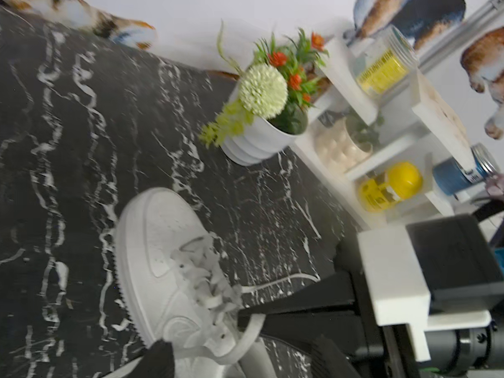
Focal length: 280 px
estimated 3D distance, the yellow container at pixel (x=383, y=190) to the shoe at pixel (x=183, y=301): 49.1cm
the yellow container at pixel (x=383, y=190) real width: 6.8cm
